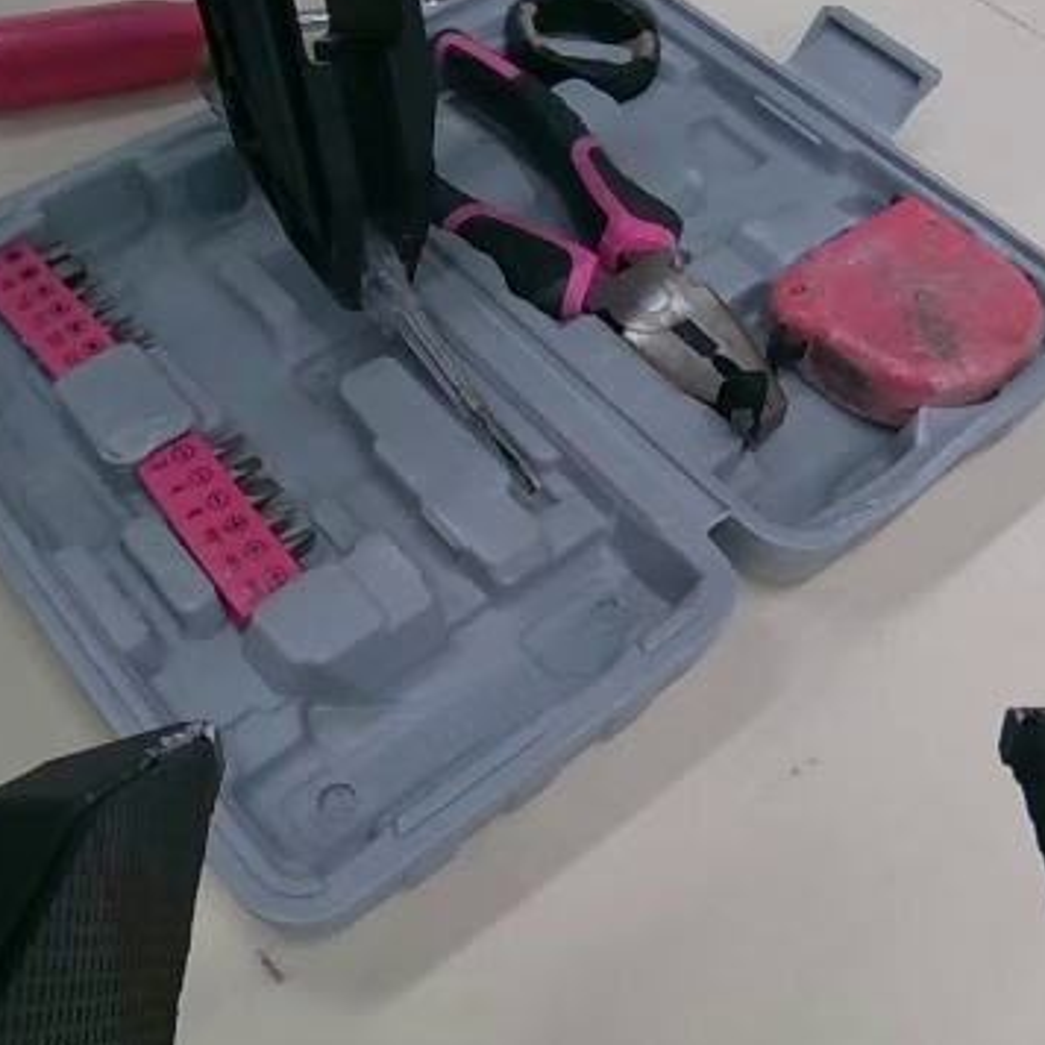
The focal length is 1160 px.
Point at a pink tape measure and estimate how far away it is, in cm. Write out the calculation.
Pixel: (914, 295)
Opposite edges: (811, 253), (1001, 386)
Apparent size = sqrt((1001 - 811)**2 + (386 - 253)**2) = 232 px
Physical size ~ 5.8 cm
Depth = focal length * physical size / apparent size = 1160 * 5.8 / 232 = 29.0 cm
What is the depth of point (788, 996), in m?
0.221
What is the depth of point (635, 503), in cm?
25.5
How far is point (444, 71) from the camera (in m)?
0.328
